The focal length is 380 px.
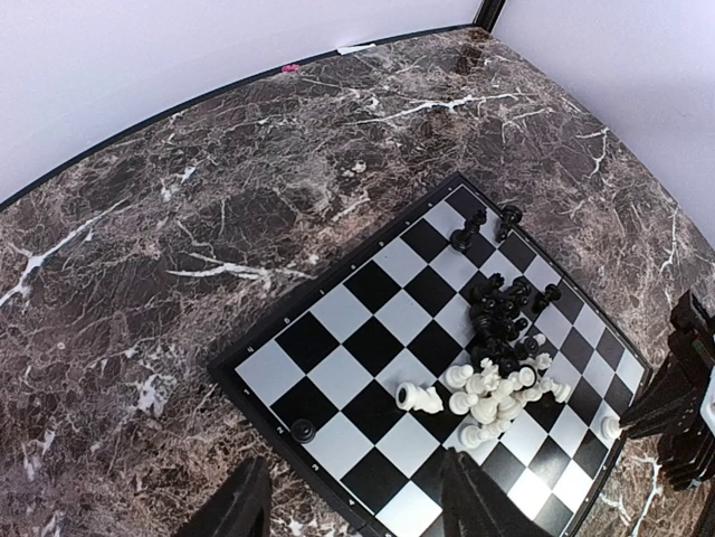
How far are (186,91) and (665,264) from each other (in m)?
0.625

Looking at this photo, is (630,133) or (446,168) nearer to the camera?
(446,168)

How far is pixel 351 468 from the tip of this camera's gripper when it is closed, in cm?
14.2

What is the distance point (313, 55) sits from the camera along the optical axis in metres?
0.464

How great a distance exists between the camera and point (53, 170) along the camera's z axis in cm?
30.4

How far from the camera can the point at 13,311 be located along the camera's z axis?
0.230 meters

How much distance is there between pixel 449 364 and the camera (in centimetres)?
25.8

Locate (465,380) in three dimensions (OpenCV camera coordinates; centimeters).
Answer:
(8.0, 7.5, 24.6)

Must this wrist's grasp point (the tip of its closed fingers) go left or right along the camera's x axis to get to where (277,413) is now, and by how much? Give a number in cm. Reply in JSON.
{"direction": "left", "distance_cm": 4.6}

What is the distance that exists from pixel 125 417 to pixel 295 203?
216 mm

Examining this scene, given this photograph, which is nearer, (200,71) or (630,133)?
(200,71)

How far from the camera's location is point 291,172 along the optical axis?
0.336 metres

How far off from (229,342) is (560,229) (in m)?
0.340

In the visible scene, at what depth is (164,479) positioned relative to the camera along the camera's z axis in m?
0.205

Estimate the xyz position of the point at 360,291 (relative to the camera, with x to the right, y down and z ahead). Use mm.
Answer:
(9, 15, 274)

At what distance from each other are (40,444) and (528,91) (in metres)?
0.702

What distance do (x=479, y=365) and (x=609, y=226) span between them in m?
0.283

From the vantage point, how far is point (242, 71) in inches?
16.04

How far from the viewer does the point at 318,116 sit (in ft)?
1.240

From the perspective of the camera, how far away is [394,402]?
24.0 centimetres

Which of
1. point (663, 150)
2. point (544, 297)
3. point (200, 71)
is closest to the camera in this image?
point (544, 297)

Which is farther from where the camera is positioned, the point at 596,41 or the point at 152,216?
the point at 596,41

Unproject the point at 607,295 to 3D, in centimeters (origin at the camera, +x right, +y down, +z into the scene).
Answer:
(27.0, 2.7, 33.6)

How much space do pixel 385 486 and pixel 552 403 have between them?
14.4 centimetres

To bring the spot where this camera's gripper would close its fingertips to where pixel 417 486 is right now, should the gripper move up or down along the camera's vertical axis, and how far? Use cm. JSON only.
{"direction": "down", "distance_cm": 8.4}

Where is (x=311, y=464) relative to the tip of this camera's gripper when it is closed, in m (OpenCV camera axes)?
(-0.025, 0.065, 0.122)

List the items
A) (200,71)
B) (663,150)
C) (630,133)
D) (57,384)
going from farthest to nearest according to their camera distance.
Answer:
1. (630,133)
2. (663,150)
3. (200,71)
4. (57,384)
